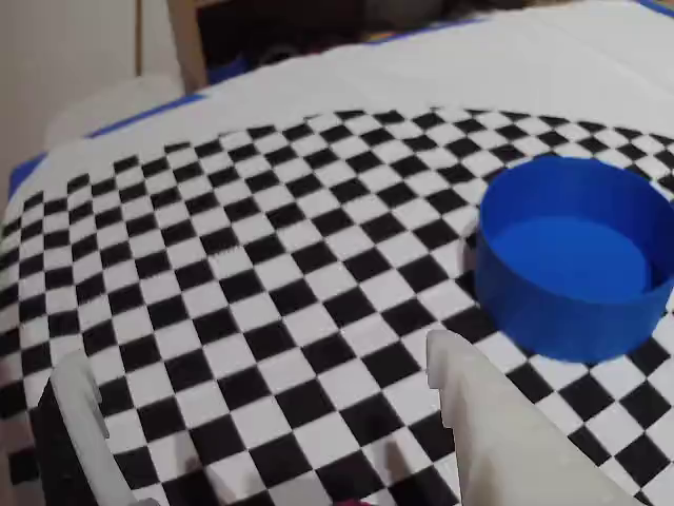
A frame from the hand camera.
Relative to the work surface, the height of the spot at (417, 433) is 0.0 cm.
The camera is 20.1 cm above the work surface.
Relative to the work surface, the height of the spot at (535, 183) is 2.6 cm.
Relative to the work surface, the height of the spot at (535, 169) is 3.5 cm.
